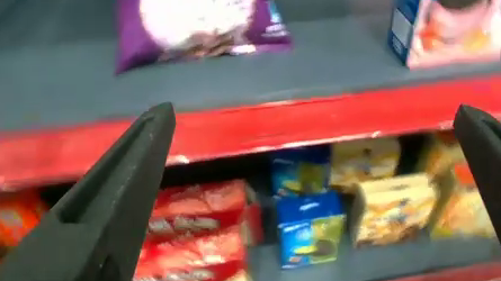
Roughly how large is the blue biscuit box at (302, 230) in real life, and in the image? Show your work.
True size ≈ 10.4 cm
Endpoints: (279, 233), (344, 226)
Size in the image = sqrt((344 - 279)^2 + (233 - 226)^2) = 65 px
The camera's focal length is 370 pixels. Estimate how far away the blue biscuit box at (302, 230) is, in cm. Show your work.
Distance from the camera = focal length * true size / size in the image = 370 * 10.4 / 65 = 59.2 cm
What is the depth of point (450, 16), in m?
0.307
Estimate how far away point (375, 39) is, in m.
0.386
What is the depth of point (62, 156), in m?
0.293
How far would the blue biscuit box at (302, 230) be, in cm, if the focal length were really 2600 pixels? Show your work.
Distance from the camera = focal length * true size / size in the image = 2600 * 10.4 / 65 = 416.0 cm
